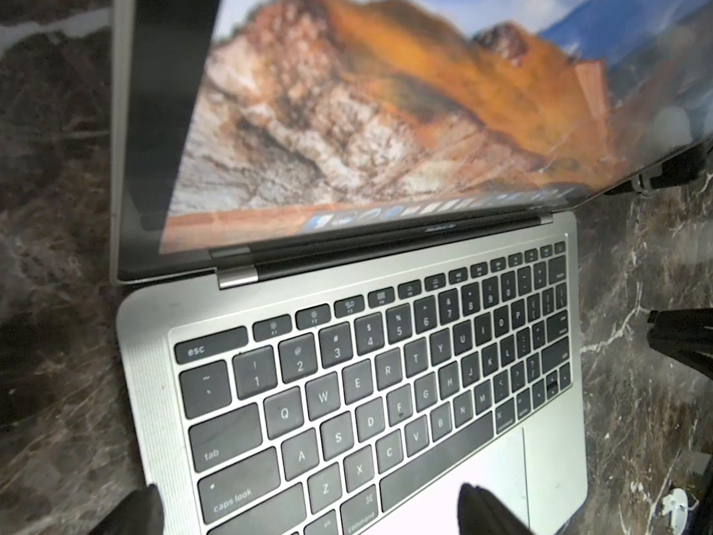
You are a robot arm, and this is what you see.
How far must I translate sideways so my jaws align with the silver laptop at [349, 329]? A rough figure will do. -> right 2 cm
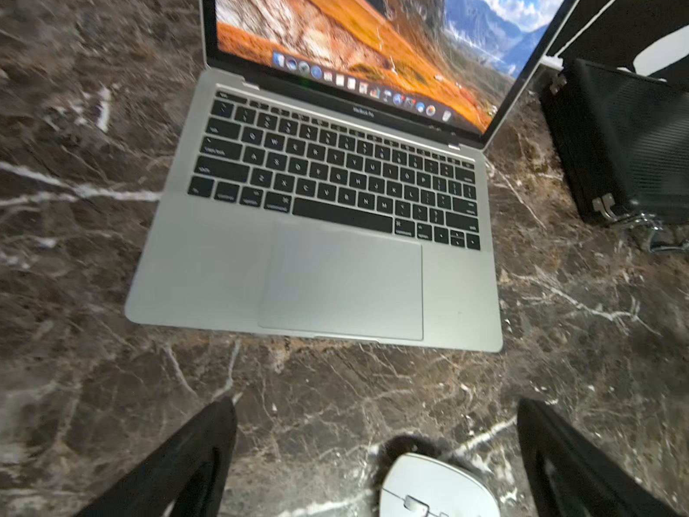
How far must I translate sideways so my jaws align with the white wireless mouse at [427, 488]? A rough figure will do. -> right 4 cm
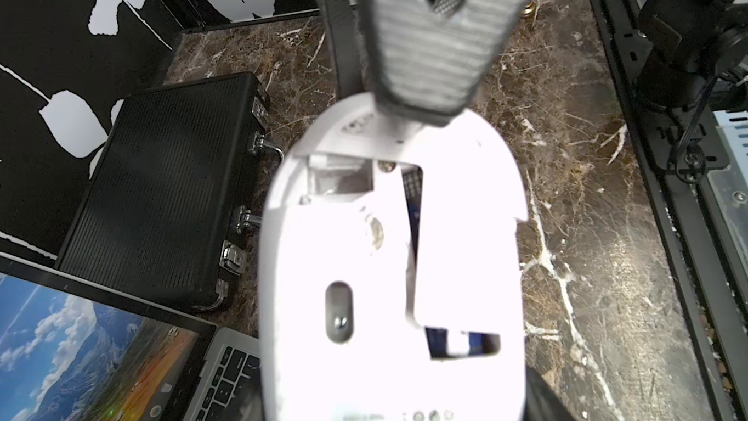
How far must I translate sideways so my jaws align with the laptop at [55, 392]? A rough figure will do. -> left 28 cm
